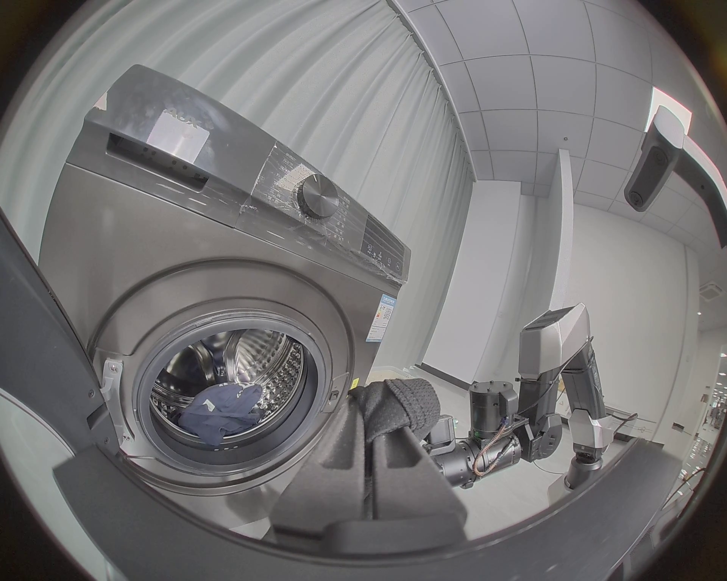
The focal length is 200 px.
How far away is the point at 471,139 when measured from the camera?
72.50 inches

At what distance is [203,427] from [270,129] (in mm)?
963

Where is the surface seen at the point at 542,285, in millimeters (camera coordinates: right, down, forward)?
(2241, -57, 1923)

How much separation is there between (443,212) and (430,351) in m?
1.567

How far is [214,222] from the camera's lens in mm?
173

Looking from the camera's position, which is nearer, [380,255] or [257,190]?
[257,190]

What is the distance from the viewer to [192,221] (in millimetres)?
156

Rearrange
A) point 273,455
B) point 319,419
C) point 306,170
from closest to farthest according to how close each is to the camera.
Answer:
1. point 306,170
2. point 273,455
3. point 319,419

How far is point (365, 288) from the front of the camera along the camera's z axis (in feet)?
1.271

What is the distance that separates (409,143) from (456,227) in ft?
4.092

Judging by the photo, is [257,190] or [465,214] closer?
[257,190]

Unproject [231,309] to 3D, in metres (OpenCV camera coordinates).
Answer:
(-0.165, 0.025, 0.219)

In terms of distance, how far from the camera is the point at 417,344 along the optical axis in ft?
6.634

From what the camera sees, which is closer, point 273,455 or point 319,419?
point 273,455

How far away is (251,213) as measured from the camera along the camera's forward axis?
0.651 feet

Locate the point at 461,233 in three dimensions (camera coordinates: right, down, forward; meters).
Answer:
(1.231, -0.705, 2.265)

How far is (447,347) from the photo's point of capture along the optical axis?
2.143 metres

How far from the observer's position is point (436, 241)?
5.735 feet

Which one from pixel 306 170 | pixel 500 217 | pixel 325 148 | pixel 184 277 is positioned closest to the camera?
pixel 184 277

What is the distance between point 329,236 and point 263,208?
102 millimetres

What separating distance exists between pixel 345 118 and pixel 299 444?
1288mm

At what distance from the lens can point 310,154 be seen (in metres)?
0.746

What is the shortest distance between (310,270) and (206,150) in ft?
0.660
